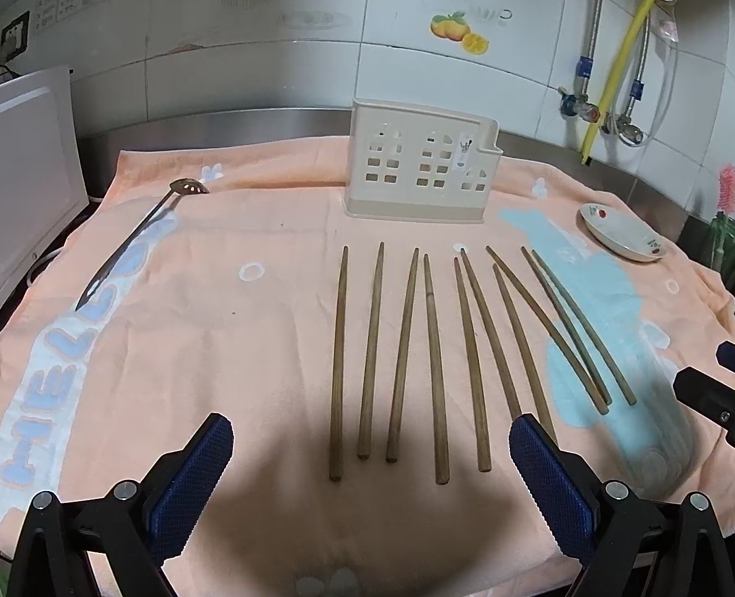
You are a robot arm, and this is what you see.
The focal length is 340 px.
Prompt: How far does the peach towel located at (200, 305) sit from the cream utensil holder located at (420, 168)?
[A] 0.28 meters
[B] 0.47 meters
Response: A

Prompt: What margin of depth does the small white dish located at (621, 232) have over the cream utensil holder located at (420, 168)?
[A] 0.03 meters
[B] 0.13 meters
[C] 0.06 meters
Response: B

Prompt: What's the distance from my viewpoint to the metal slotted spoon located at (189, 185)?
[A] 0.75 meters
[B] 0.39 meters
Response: B

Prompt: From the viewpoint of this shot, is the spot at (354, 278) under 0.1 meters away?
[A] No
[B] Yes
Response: A

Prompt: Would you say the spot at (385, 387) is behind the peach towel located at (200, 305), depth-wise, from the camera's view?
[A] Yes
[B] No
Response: B

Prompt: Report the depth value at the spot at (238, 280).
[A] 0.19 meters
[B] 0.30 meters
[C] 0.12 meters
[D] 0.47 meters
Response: B

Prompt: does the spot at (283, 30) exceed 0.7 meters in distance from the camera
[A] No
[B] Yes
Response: A

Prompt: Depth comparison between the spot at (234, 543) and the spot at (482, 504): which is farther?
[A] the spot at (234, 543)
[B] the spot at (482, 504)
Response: B

